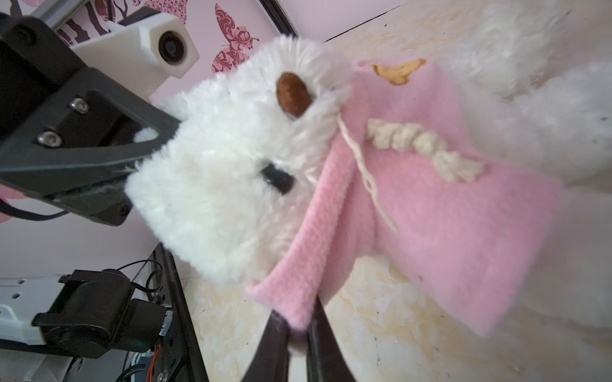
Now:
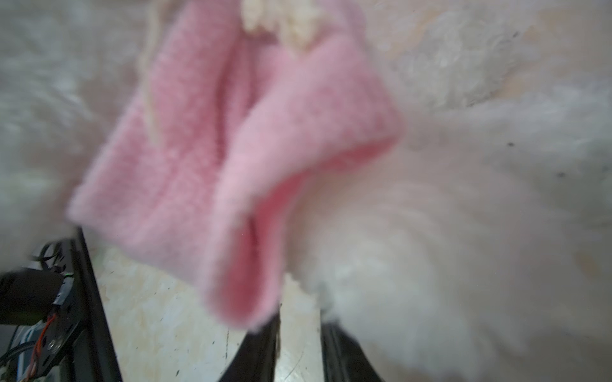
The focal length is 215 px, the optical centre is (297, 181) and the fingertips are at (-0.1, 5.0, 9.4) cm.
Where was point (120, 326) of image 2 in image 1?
[216, 371]
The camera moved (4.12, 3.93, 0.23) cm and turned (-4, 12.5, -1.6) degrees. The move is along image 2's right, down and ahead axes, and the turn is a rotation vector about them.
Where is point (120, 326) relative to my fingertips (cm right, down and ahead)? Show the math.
Match in image 1: (216, 371)
Lens distortion: small
With the camera's turn undone = (216, 371) rotated by (4, -12.5, 1.6) degrees = (158, 362)
Parallax in x = 158 - 120 = 38 px
Pixels from centre = 158 - 297 = -139 px
Depth = (focal length * move right - pixels from centre * move ahead) / parallax = (215 * 4.12 - (-139) * 0.23) / 38 = (885.8 - (-31.97)) / 38 = 917.77 / 38 = 24.2 cm
Right of the camera ≈ -20.0 cm
Down from the camera ≈ 15.4 cm
Offset = (right, down, depth) - fingertips = (-20.0, 15.4, 24.2) - (-0.1, 5.0, 9.4) = (-19.9, 10.4, 14.8) cm
Between the fingers? no
